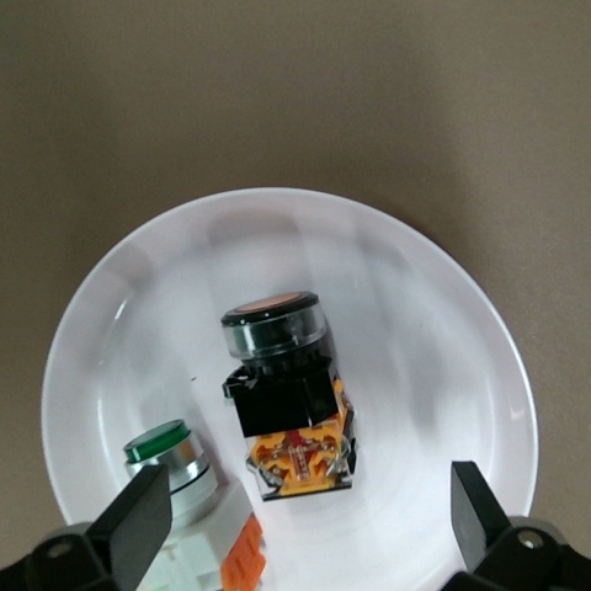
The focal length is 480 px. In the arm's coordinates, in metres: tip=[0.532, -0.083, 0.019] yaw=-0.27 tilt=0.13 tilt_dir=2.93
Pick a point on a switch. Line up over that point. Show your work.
Switch: at (286, 397)
Spot straight below the gripper: (310, 470)
Offset right in the picture ≈ -0.007 m
Offset up in the picture ≈ 0.027 m
Picture right, in the arm's axes = (cos(yaw), sin(yaw)) = (cos(-0.27), sin(-0.27)) = (0.964, -0.267)
Picture up, in the arm's axes = (-sin(yaw), cos(yaw)) = (0.267, 0.964)
Move = offset right × picture right + offset up × picture up = -0.007 × (0.964, -0.267) + 0.027 × (0.267, 0.964) = (0.000, 0.028) m
New position = tip + move = (0.532, -0.083) + (0.000, 0.028) = (0.532, -0.055) m
Length of the move = √(0.000² + 0.028²) = 0.028 m
Lined up already (within 0.02 m)? 0.028 ≥ 0.02, so no
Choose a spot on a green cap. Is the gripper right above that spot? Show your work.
Green cap: at (159, 438)
Spot straight below the gripper: (310, 470)
Offset right in the picture ≈ -0.055 m
Offset up in the picture ≈ 0.009 m
Picture right, in the arm's axes = (cos(yaw), sin(yaw)) = (cos(-0.27), sin(-0.27)) = (0.964, -0.267)
Picture up, in the arm's axes = (-sin(yaw), cos(yaw)) = (0.267, 0.964)
Move = offset right × picture right + offset up × picture up = -0.055 × (0.964, -0.267) + 0.009 × (0.267, 0.964) = (-0.051, 0.023) m
New position = tip + move = (0.532, -0.083) + (-0.051, 0.023) = (0.481, -0.060) m
Length of the move = √((-0.051)² + 0.023²) = 0.056 m
Lined up (within 0.02 m)? 0.056 ≥ 0.02, so no
